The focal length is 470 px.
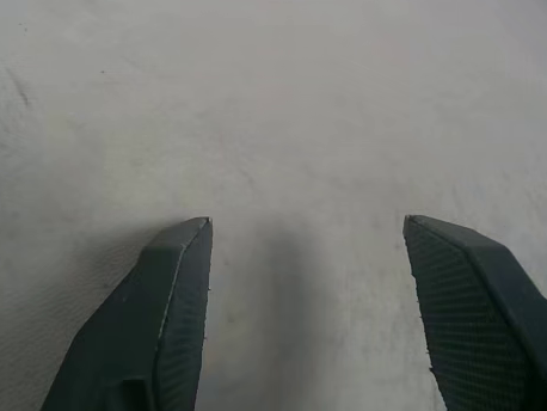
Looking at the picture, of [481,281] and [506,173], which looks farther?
[506,173]

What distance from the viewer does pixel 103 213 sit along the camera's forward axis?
9.8cm

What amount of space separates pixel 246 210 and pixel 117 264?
0.126 feet

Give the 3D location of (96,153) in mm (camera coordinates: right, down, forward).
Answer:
(-40, -12, 104)

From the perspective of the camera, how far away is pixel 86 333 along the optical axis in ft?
0.222

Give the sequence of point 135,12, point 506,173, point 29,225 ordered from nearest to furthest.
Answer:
point 29,225, point 135,12, point 506,173

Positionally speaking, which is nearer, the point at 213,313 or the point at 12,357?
the point at 12,357

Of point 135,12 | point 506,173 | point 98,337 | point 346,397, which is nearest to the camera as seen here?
point 98,337

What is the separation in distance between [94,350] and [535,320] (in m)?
0.061

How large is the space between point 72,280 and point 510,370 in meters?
0.074

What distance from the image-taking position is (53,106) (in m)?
0.104

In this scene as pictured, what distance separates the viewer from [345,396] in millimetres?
110

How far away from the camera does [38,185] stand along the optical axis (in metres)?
0.093

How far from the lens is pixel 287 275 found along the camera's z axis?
119mm

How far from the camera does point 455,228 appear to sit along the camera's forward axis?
0.327 feet

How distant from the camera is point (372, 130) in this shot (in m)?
0.179

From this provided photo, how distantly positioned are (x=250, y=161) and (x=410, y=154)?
0.082 meters

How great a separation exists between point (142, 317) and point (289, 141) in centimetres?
8.9

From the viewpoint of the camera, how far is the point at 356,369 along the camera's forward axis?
115 millimetres

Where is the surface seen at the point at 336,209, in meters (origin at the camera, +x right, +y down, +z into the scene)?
(0.019, 0.001, 0.142)

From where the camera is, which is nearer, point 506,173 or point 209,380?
point 209,380

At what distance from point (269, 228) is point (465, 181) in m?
0.115

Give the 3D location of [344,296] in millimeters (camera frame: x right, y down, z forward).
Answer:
(19, 24, 126)
